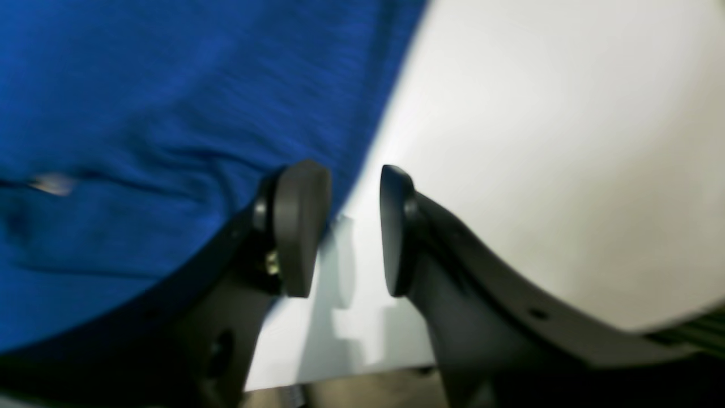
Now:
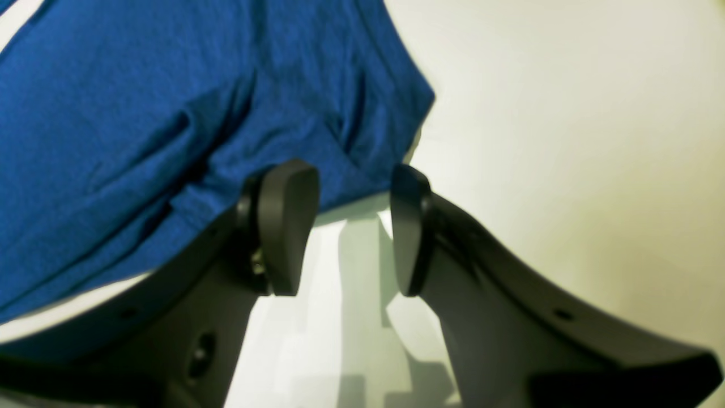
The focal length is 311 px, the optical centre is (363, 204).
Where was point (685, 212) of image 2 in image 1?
[701, 101]
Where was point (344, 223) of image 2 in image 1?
[447, 73]
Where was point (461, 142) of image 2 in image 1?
[561, 20]
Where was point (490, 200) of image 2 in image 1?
[577, 72]
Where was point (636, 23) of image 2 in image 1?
out of view
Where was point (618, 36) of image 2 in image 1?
out of view
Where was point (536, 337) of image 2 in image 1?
on the gripper
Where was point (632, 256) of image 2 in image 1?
[665, 127]
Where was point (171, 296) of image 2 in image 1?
on the gripper
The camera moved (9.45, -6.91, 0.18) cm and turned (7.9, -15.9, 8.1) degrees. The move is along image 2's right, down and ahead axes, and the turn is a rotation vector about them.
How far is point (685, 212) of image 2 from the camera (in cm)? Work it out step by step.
Same point in image 1: (701, 101)
Lens distortion: too large to triangulate
Depth ≈ 11.8 cm
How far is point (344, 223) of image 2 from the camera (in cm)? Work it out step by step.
Same point in image 1: (447, 73)
Lens distortion: small
Corrected for the turn = (447, 73) rotated by (-7.9, 15.9, -8.1) degrees = (523, 92)
Parallax in x = 523 − 344 = 179 px
Pixels from centre = 523 − 363 = 160 px
Depth = (focal length × move right − pixels from centre × move ahead) ÷ parallax = (311 × 9.45 − 160 × 0.18) ÷ 179 = (2938.95 − 28.8) ÷ 179 = 2910.15 ÷ 179 = 16.3 cm
